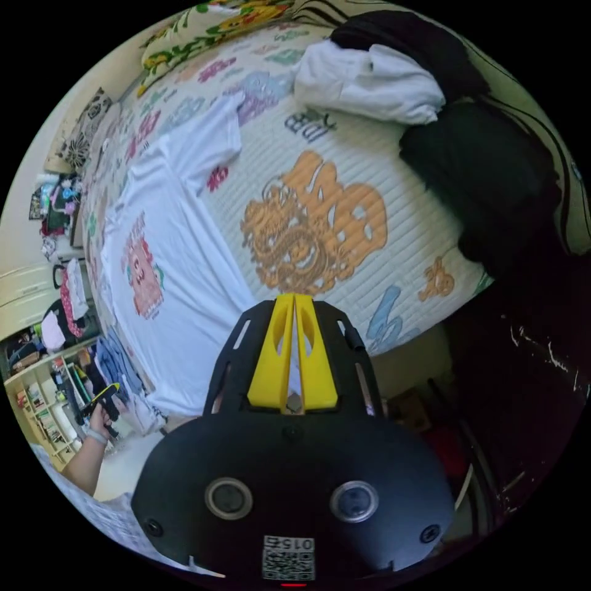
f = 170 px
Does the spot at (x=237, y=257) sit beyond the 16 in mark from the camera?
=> No
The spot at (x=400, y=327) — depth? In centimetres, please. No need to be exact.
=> It's about 25 cm away.
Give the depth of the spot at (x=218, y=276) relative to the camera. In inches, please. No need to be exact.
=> Roughly 12 in from the viewpoint.
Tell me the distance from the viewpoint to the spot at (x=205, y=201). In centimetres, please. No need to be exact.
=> Close to 27 cm.
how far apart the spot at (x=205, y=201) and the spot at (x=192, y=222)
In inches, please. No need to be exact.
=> It's about 2 in.
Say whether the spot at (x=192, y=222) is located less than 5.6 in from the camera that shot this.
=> No
